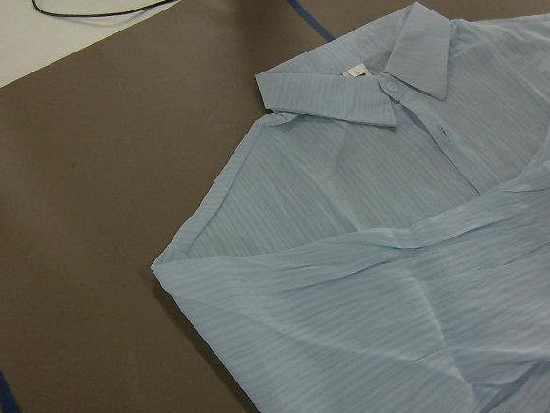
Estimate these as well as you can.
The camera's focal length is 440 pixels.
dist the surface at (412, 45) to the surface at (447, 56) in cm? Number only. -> 3.8
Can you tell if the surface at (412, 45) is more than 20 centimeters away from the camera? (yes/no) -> yes
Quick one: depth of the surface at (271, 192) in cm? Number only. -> 37.2
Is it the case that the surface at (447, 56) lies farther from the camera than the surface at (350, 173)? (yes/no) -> yes
